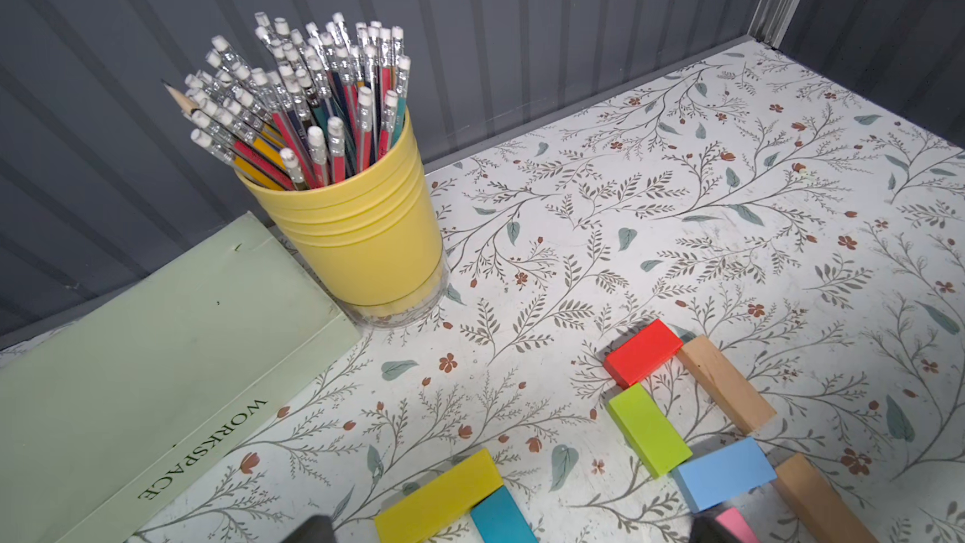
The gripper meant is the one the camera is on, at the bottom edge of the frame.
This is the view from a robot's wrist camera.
Along the approach axis only, how far from the fingertips to the pale green book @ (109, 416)? 15.8 centimeters.
how much do i slide the jaws over and up or down so they're lined up on the yellow pencil cup Left by 9.7 centimeters, then up by 2.9 centimeters.
how far ahead of the gripper tips is the yellow pencil cup along its axis 18.1 centimeters.
In this image, how far are the gripper's fingertips from the yellow block @ (449, 497)? 18.3 centimeters.
